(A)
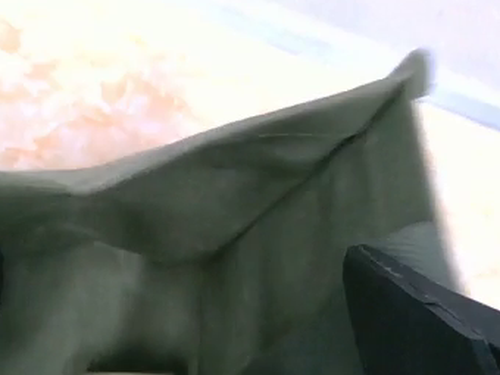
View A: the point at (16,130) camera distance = 17.0 inches.
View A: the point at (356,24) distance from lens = 20.2 inches.
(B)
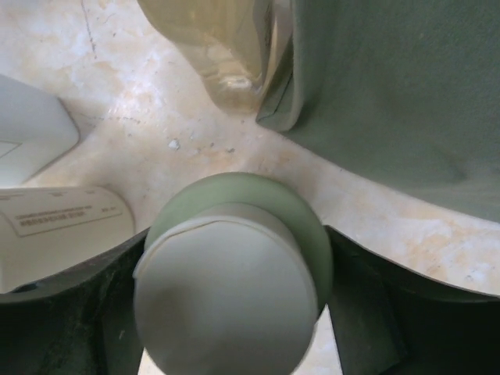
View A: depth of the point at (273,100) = 19.3 inches.
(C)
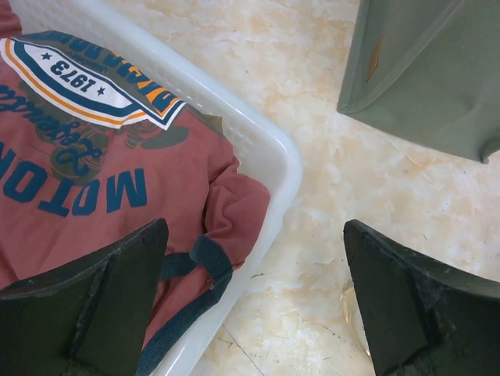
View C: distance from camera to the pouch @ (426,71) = 11.3 inches.
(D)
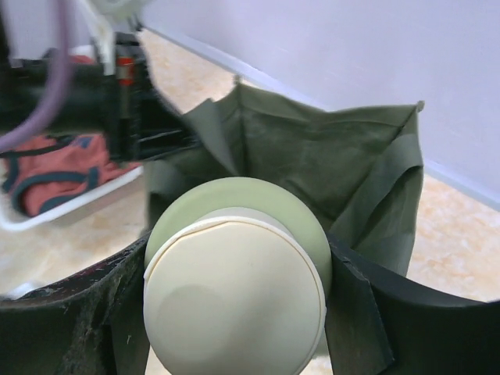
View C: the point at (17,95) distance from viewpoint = 8.3 inches.
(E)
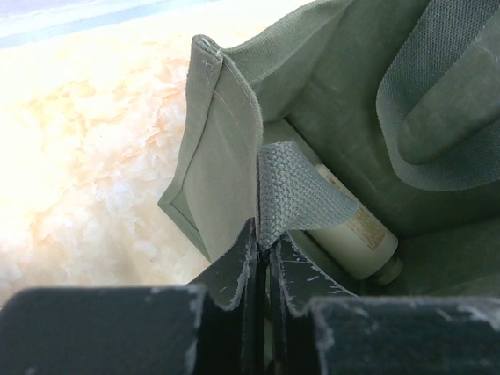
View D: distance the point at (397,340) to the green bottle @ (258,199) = 2.3 inches.
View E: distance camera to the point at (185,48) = 18.1 inches.
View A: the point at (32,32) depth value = 18.0 inches.
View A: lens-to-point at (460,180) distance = 19.9 inches.
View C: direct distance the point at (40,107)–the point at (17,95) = 0.6 inches.
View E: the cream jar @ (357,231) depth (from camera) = 14.9 inches.
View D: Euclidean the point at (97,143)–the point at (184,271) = 19.5 inches.
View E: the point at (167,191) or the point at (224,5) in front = The point at (167,191).
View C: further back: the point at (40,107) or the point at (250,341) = The point at (250,341).
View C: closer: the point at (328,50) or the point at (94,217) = The point at (94,217).
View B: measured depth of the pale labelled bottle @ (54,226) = 5.9 inches.
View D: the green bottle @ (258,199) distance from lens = 4.1 inches.
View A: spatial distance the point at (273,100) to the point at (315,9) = 3.6 inches.
